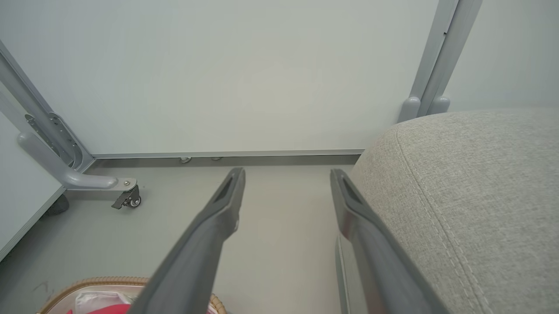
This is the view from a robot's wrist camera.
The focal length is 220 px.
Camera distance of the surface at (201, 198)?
Maybe 61.3 cm.

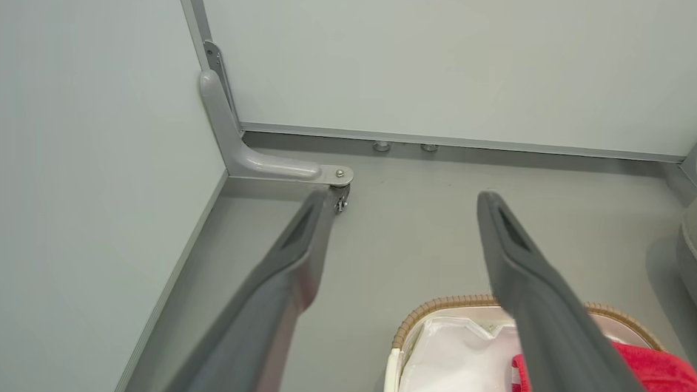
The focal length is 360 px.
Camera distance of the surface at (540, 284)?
Maybe 7.1 cm.

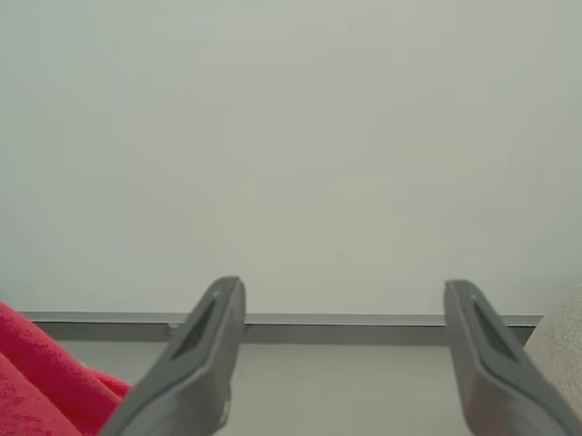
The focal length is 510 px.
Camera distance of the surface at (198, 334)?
Maybe 9.4 cm.

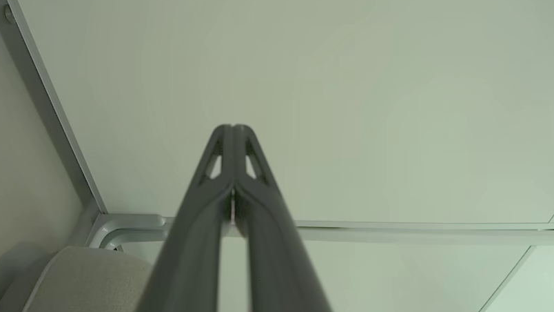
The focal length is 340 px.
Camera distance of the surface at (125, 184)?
Maybe 79.5 cm.

